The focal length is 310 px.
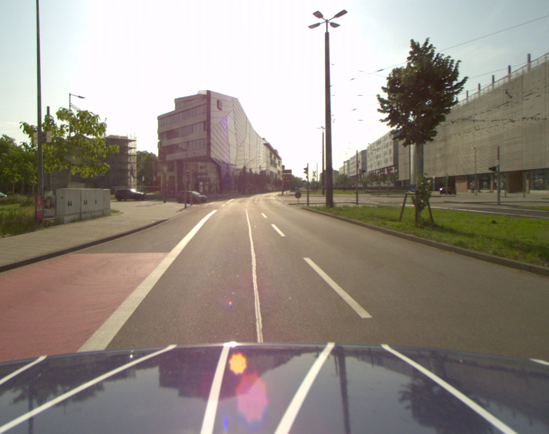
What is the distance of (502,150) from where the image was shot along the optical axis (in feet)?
230

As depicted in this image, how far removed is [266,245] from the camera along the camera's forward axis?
347 inches

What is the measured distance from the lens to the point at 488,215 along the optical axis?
18.1 m

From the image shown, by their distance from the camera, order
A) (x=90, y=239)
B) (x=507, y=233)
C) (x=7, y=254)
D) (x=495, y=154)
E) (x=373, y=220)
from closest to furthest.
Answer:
(x=7, y=254), (x=90, y=239), (x=507, y=233), (x=373, y=220), (x=495, y=154)

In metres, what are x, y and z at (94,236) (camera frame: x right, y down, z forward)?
(-6.09, 0.67, 9.62)

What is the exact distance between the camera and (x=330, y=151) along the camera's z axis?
20.0 meters

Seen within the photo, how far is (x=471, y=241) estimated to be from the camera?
8.87 m

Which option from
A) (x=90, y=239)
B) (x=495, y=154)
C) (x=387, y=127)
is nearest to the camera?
(x=90, y=239)

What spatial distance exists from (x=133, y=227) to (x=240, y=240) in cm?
502

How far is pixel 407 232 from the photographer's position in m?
10.2

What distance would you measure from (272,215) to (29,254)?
12.3 meters

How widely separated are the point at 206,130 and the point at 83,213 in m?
55.4

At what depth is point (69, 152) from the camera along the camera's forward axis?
15897 millimetres

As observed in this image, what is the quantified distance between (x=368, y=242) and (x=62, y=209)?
439 inches

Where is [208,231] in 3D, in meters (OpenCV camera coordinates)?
(-2.62, 0.56, 11.55)

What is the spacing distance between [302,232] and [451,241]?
4.32m

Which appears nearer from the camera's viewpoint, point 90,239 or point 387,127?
point 90,239

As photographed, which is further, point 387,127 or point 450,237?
point 387,127

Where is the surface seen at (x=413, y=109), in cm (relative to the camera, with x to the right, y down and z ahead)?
(452, -362, 1082)

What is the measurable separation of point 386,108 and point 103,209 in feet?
43.5

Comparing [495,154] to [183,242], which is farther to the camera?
[495,154]

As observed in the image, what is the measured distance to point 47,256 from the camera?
6.84 m

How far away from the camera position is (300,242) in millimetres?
9218
